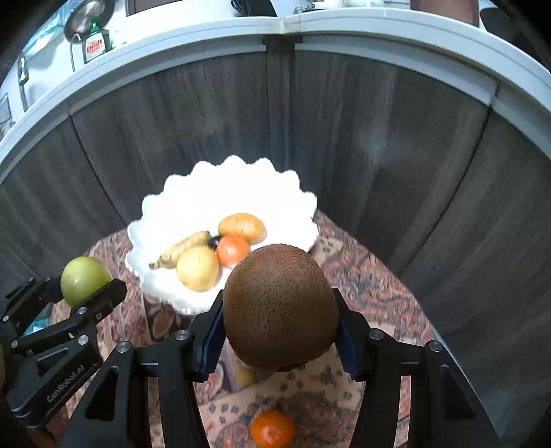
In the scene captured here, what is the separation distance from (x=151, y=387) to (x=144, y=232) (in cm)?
23.1

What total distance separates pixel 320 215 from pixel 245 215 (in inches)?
5.25

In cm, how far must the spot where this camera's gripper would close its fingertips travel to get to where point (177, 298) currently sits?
16.4

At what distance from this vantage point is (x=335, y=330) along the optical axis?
0.272ft

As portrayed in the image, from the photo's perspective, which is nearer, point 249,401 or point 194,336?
point 194,336

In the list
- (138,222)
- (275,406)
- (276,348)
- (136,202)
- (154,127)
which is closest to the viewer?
(276,348)

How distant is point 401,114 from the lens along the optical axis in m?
0.194

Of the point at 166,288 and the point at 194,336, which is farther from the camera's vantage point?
the point at 166,288

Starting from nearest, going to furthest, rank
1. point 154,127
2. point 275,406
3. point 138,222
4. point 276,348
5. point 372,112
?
point 276,348 → point 275,406 → point 372,112 → point 138,222 → point 154,127

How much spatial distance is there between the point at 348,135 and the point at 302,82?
0.496ft

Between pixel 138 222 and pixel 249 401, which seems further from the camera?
pixel 138 222

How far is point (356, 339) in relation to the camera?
0.072 meters

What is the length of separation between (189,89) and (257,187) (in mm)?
236

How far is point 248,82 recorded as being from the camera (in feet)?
1.120

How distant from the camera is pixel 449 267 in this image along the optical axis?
21.4 cm

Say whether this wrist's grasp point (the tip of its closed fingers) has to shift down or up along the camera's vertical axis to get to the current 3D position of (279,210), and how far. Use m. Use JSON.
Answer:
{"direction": "up", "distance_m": 0.078}

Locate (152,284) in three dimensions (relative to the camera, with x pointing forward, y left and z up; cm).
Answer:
(23.6, 16.3, -6.1)

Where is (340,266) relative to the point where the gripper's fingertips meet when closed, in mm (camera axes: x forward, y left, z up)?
(164, -87, -6)

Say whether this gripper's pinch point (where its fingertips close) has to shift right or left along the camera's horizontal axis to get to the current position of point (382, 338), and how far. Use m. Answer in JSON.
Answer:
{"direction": "right", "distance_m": 0.039}

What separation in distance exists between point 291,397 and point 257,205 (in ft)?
0.960

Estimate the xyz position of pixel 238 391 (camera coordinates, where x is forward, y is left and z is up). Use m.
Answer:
(0.198, 0.047, -0.180)

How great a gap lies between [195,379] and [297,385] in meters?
0.192

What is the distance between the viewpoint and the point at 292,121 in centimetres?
42.7

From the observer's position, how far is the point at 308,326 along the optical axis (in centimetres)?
7.6

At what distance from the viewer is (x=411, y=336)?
21.9cm

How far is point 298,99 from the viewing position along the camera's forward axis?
14.41 inches

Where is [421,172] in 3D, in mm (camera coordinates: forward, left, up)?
(208, -174, 78)
